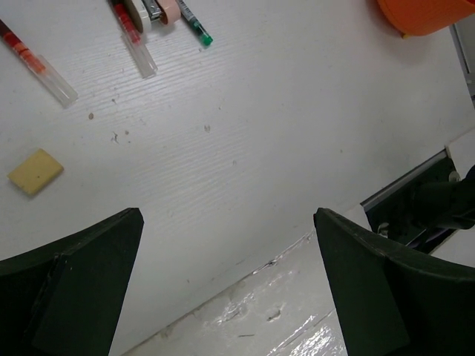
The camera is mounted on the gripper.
Measured against the claw, the green pen lies left.
The along-axis distance from the fingertips to the orange tub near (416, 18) works out to 12.6 inches.
Counting only the direction the gripper points, the green pen is ahead of the jaw tips by 8.7 inches.
